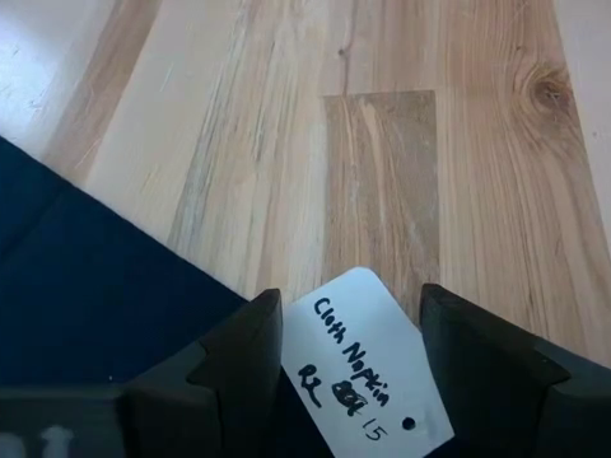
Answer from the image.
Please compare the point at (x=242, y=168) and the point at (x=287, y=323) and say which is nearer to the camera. point at (x=287, y=323)
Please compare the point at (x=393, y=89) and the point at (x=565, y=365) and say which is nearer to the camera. point at (x=565, y=365)
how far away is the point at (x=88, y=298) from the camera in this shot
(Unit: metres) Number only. 0.135
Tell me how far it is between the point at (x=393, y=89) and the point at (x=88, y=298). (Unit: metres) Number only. 0.130
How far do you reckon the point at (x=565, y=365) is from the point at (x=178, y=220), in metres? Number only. 0.121
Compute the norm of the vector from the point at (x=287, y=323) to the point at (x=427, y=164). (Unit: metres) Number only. 0.069
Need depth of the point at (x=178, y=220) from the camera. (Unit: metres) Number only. 0.145
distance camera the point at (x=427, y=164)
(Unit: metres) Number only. 0.135
